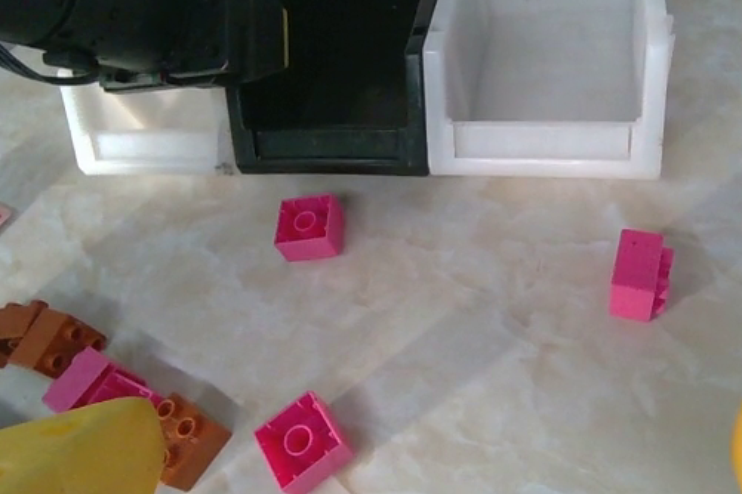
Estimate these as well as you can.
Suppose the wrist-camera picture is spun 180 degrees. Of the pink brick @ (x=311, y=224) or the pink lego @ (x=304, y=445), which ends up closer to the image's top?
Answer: the pink lego
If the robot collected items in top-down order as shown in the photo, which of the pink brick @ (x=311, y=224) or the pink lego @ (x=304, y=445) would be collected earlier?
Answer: the pink brick
